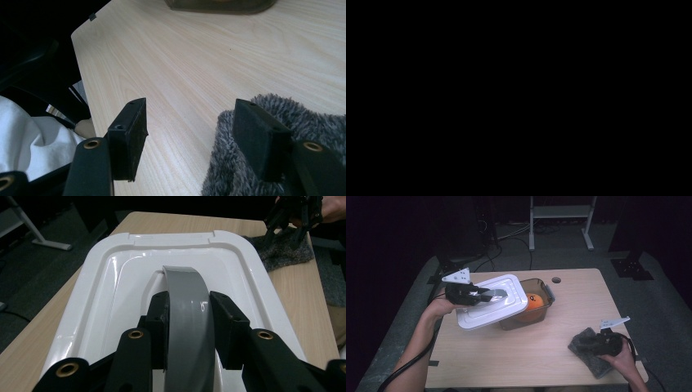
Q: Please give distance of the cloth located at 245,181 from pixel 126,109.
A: The distance separating the cloth located at 245,181 and pixel 126,109 is roughly 7.5 centimeters.
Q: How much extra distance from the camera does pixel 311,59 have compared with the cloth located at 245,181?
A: Compared with the cloth located at 245,181, pixel 311,59 is farther from the lens by 6.9 centimeters.
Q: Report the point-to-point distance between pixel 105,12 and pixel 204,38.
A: Pixel 105,12 and pixel 204,38 sit about 38.6 centimeters from each other.
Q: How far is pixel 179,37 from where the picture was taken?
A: Pixel 179,37 appears at a camera distance of 27.8 centimeters.
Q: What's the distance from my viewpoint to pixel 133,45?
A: The depth of pixel 133,45 is 32.9 centimeters.
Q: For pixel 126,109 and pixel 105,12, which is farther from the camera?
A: Depth comparison of pixel 126,109 and pixel 105,12: the farther is pixel 105,12.
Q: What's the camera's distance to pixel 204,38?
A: The camera sees pixel 204,38 at a depth of 25.0 centimeters.
